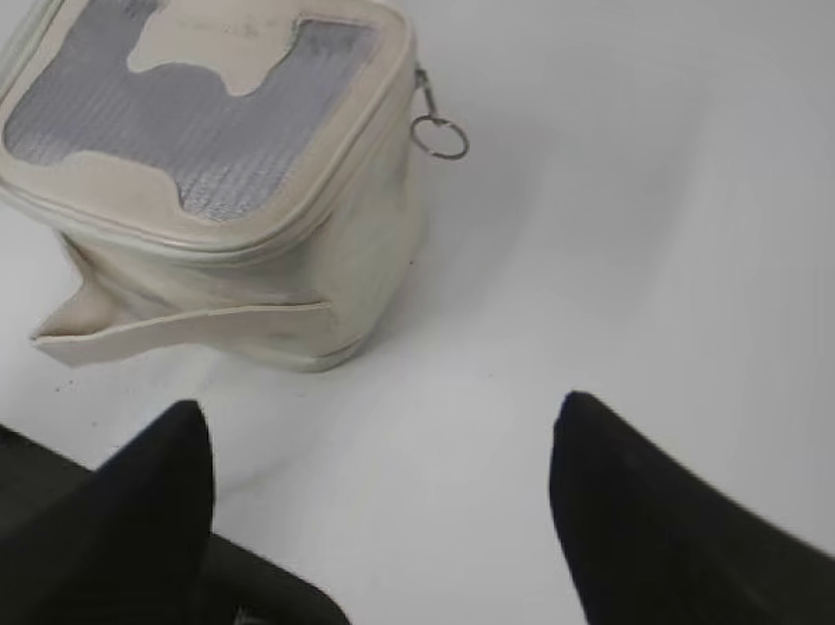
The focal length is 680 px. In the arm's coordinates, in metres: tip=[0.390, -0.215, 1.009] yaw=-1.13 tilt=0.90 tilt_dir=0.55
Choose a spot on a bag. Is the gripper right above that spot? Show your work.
Bag: pixel (291, 267)
Spot straight below the gripper: (442, 577)
Error right in the picture ≈ -0.047 m
Error up in the picture ≈ 0.101 m
Picture right, in the arm's axes = (cos(yaw), sin(yaw)) = (cos(-1.13), sin(-1.13)) = (0.427, -0.904)
Picture up, in the arm's axes = (-sin(yaw), cos(yaw)) = (0.904, 0.427)
Move = error right · picture right + error up · picture up = -0.047 · (0.427, -0.904) + 0.101 · (0.904, 0.427) = (0.071, 0.086) m
Target = tip + move = (0.390, -0.215) + (0.071, 0.086) = (0.461, -0.129) m
Length of the move = √(0.071² + 0.086²) = 0.112 m
Lined up (within 0.02 m)? 0.112 ≥ 0.02, so no
